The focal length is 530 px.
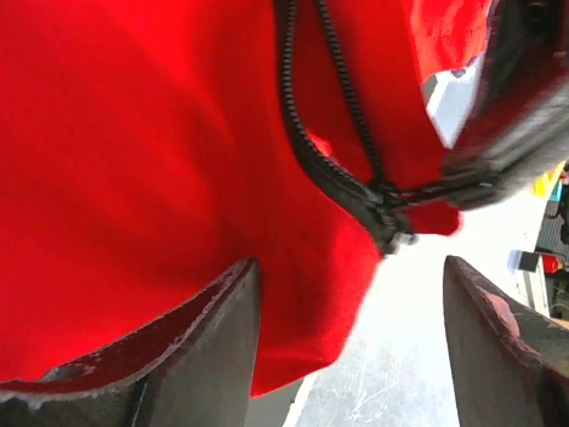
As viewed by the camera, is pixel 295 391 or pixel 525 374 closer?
pixel 525 374

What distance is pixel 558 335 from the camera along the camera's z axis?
0.277 feet

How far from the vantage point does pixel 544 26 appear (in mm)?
147

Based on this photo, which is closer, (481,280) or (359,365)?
(481,280)

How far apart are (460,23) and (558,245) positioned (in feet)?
13.32

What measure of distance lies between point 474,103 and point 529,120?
27mm

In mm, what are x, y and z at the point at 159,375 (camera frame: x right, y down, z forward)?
(-17, 22, 76)

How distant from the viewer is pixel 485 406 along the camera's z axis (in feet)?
0.32

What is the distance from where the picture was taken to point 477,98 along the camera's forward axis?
135mm

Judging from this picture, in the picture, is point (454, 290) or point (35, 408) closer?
point (35, 408)

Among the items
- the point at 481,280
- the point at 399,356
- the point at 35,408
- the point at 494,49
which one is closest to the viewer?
the point at 35,408

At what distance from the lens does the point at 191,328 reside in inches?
3.82

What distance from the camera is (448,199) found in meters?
0.12

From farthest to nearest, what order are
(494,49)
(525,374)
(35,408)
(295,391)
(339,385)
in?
(339,385), (295,391), (494,49), (525,374), (35,408)

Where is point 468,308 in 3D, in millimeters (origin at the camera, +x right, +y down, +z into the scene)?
(40, 20, 109)

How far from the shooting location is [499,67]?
0.463 ft

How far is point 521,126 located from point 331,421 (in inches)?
10.33

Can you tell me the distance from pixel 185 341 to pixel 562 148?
0.293ft

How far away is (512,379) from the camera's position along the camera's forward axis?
0.08m

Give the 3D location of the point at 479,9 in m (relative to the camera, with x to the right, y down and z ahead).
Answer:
(0.117, -0.123, 0.299)

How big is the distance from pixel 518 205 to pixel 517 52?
0.56 metres

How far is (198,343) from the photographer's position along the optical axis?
9.2 cm

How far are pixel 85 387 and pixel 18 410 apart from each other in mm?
24
